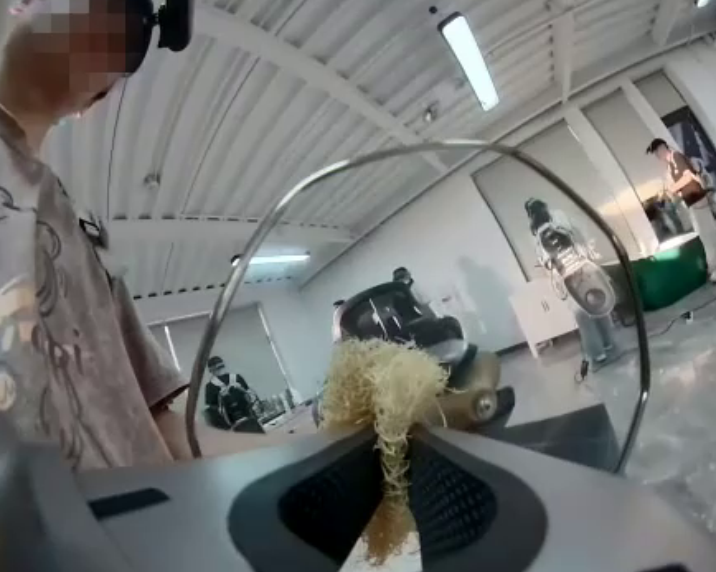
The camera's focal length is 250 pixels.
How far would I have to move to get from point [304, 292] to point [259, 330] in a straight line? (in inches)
About 49.9in.
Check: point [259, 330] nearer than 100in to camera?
no
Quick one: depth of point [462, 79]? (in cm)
Point [462, 79] sits about 166.9cm away.
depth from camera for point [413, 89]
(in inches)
About 77.2in from the camera.
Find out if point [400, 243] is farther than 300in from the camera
no
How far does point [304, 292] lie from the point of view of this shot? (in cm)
Roughly 548.4cm.
